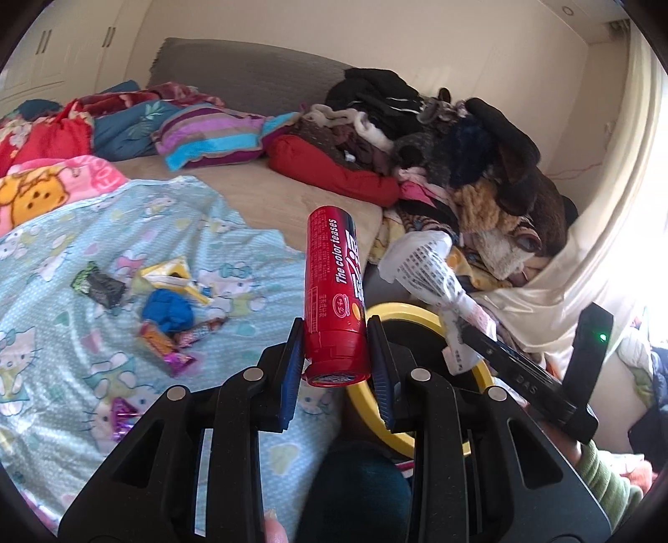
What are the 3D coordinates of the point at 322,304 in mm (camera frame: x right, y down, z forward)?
(-5, 16, 109)

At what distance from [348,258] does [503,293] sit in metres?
0.956

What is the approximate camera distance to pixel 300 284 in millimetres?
394

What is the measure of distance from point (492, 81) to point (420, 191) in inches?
48.65

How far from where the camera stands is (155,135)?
0.612m

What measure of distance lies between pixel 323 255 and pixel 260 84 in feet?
5.474

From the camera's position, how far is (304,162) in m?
0.821

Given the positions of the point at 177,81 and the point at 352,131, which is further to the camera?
the point at 177,81

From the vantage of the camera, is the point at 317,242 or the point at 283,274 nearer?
the point at 317,242

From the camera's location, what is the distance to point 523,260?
79.3cm

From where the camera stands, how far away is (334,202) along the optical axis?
0.803m

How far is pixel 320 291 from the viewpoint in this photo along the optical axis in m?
0.112

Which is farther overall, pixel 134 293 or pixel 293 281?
pixel 293 281

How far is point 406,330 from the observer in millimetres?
429

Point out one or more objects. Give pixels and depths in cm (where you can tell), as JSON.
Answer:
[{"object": "bin", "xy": [401, 311], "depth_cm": 41.5}, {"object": "red candy tube", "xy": [332, 301], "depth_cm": 10.9}, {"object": "light-blue cartoon sheet", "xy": [63, 259]}]

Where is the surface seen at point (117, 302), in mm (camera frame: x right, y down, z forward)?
(-270, 45, 234)

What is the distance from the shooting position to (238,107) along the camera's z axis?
1.321m

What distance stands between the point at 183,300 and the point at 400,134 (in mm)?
965
